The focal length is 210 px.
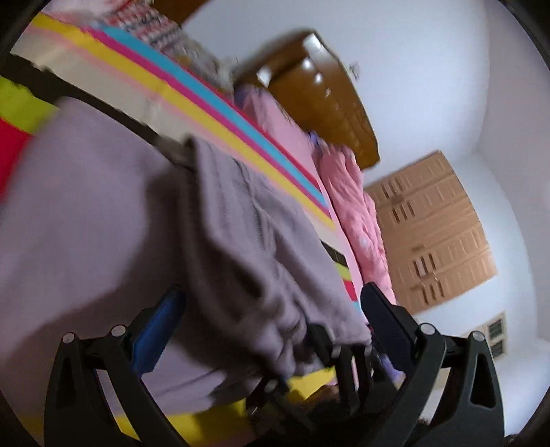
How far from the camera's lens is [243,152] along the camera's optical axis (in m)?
0.352

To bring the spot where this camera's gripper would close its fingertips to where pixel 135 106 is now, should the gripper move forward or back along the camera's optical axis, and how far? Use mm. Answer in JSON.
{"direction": "forward", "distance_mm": 44}

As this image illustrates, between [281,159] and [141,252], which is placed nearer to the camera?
[141,252]

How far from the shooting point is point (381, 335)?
0.077 meters

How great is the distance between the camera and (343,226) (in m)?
1.207

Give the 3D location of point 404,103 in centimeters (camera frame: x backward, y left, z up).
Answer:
(-161.8, -135.4, 127.4)

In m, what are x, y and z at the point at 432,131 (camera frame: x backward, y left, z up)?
(-1.991, -2.075, 1.235)

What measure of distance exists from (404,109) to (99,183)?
248.6 cm

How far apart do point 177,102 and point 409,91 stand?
2254 millimetres

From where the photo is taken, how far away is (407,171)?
2.527 meters

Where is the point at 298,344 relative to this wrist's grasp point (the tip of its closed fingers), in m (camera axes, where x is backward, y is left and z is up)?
(-0.006, -0.018, -0.050)

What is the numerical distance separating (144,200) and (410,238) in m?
2.869

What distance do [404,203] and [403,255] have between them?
714 mm

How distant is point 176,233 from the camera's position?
0.161 metres

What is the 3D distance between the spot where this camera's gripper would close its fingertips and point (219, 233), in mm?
47

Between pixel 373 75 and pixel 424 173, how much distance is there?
1.692 meters

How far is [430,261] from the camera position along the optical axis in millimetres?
2075

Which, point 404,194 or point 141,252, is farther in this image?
point 404,194

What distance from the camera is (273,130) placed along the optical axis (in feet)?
3.109

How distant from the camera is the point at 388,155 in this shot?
2346mm

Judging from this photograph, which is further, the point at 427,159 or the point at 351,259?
the point at 427,159

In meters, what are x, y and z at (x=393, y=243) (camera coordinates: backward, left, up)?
(-2.454, -1.558, -0.222)

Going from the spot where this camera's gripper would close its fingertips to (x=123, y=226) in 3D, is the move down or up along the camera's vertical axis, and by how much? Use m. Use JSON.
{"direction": "up", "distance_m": 0.035}

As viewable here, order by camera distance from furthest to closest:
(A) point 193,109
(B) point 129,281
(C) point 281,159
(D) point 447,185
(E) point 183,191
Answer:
(D) point 447,185 → (C) point 281,159 → (A) point 193,109 → (E) point 183,191 → (B) point 129,281

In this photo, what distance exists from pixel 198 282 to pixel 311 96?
1.644m

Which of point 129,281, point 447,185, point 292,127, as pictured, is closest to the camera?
point 129,281

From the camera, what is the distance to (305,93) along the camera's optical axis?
1.341 meters
